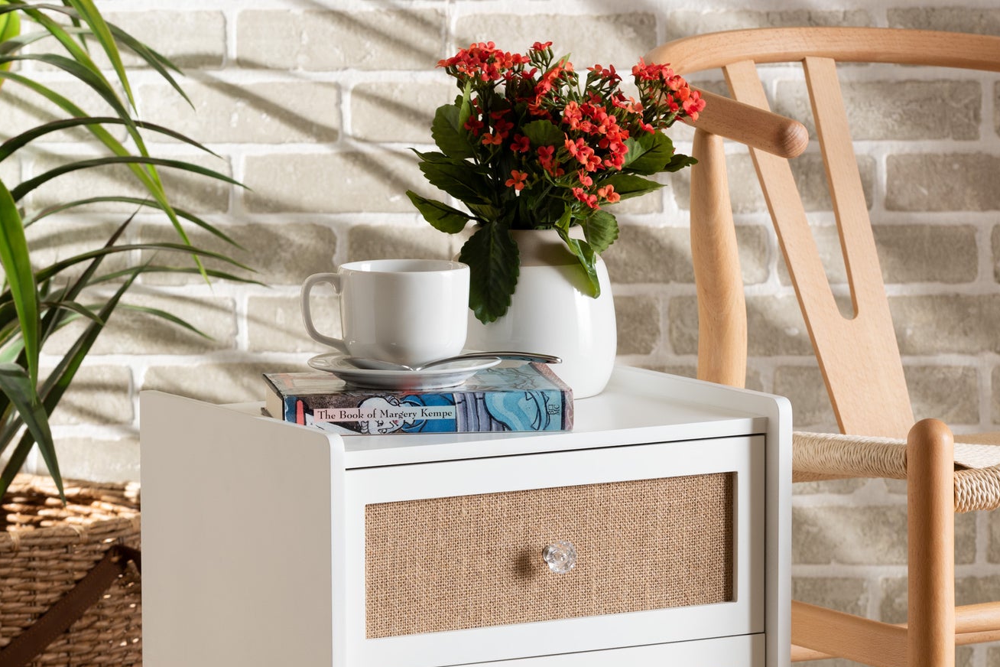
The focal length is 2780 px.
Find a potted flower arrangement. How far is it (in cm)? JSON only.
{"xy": [548, 193], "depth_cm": 216.7}
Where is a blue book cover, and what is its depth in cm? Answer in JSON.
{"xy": [429, 408], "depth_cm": 202.2}
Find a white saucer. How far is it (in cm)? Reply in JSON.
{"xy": [401, 376], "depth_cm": 205.8}
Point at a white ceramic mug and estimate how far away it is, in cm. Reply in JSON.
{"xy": [396, 309], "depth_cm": 206.6}
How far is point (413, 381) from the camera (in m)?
2.066
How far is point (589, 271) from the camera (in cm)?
218.6
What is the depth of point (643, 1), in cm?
282.3
